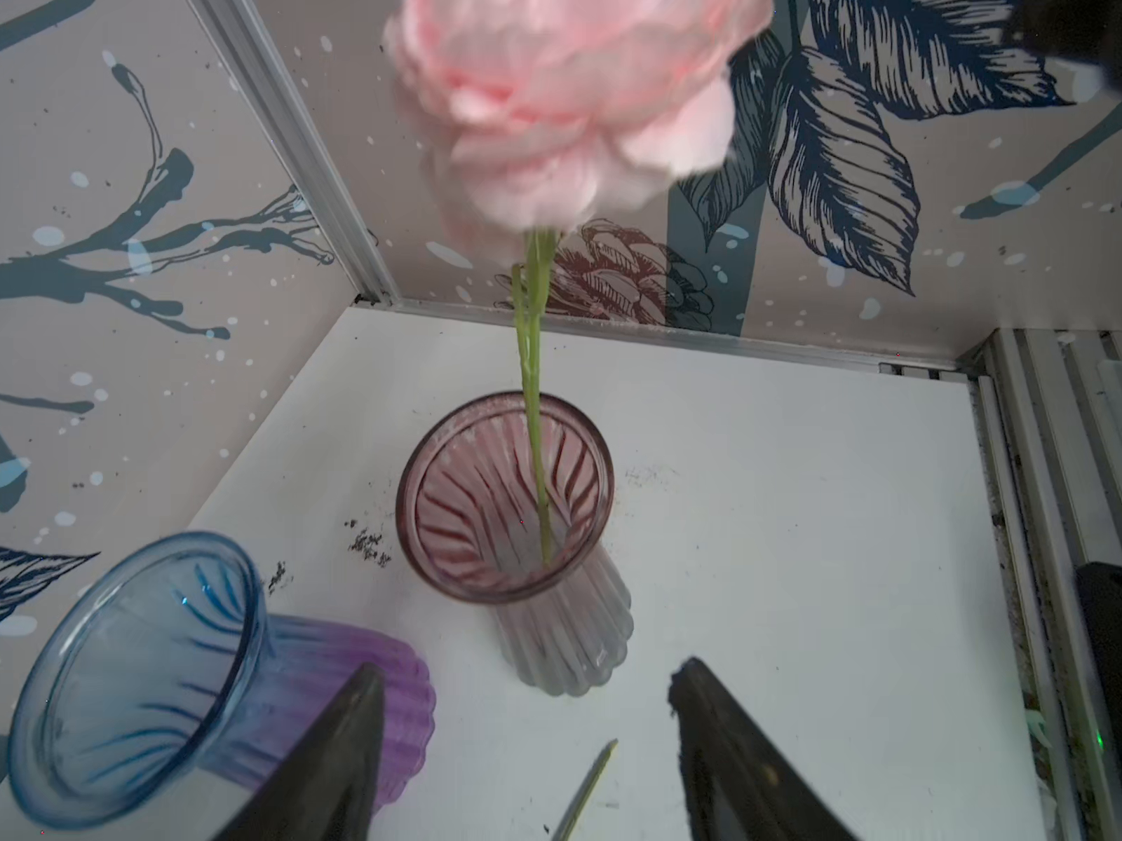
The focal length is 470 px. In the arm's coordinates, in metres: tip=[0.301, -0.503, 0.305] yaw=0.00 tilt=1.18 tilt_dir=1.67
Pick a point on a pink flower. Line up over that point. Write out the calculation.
Pink flower: pixel (569, 103)
Going straight down, the gripper lands at: (616, 789)
Error right in the picture: about 0.024 m (measured parallel to the ground, though from here the point appears left of the landing spot)
Error up in the picture: about 0.073 m
Picture right, in the arm's axes = (cos(yaw), sin(yaw)) = (cos(0.00), sin(0.00)) = (1.000, 0.000)
Picture up, in the arm's axes = (-sin(yaw), cos(yaw)) = (0.000, 1.000)
Move = error right * picture right + error up * picture up = 0.024 * (1.000, 0.000) + 0.073 * (0.000, 1.000) = (0.024, 0.073) m
Target = tip + move = (0.301, -0.503) + (0.024, 0.073) = (0.325, -0.430) m
Length of the move = sqrt(0.024^2 + 0.073^2) = 0.077 m
Lined up already (within 0.02 m)? 0.077 >= 0.02, so no
